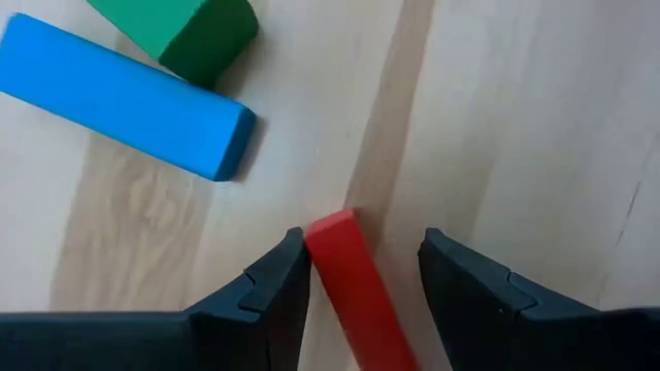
If the arm swaps the places of the blue bar at column 125, row 94 and the red block at column 356, row 289, which way does the blue bar at column 125, row 94 travel in the image, right or left?
Answer: Right
Annotating this image, I draw a line starting at the gripper and ending at the blue bar at column 125, row 94. Does it head left or right?
Answer: Left
If this picture were rotated 90 degrees counterclockwise, which of the blue bar at column 125, row 94 or the red block at column 356, row 289 would be further left?
Answer: The blue bar
